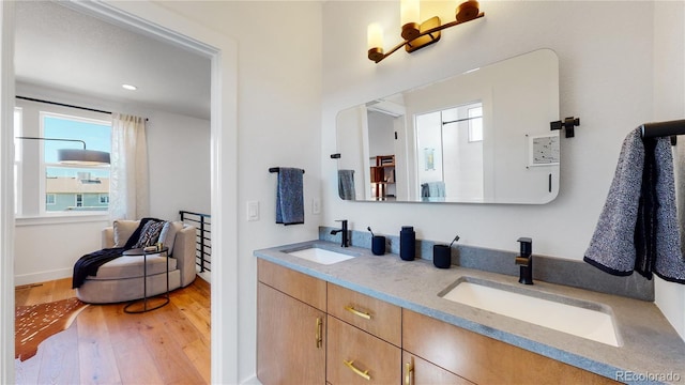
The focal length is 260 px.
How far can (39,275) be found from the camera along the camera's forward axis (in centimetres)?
333

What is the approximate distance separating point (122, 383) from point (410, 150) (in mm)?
2348

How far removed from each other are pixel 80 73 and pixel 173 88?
884mm

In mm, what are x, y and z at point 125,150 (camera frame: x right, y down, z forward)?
(-3190, -622, 3793)

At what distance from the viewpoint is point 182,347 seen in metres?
2.05

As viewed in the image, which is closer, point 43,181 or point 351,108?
point 351,108

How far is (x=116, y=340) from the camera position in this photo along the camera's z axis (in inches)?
83.4

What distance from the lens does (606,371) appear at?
0.56m

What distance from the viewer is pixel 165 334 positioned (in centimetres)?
223

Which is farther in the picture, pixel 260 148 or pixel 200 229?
pixel 200 229

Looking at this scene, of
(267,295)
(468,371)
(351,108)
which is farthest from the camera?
(351,108)

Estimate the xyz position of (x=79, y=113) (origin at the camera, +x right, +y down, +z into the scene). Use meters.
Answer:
(-3.69, -1.10, 3.62)

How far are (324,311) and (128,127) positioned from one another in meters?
4.36

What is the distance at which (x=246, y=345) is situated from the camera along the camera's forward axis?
5.12ft

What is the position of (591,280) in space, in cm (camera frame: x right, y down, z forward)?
(94, 33, 97)

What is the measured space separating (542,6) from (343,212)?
1487 mm

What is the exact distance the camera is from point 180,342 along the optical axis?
2.11 metres

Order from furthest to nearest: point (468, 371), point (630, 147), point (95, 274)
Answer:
point (95, 274), point (468, 371), point (630, 147)

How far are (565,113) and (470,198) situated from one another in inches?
19.5

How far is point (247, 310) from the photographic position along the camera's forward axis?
1570mm

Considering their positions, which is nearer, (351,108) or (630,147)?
(630,147)

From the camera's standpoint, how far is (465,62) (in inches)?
51.2

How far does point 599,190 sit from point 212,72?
1929 millimetres
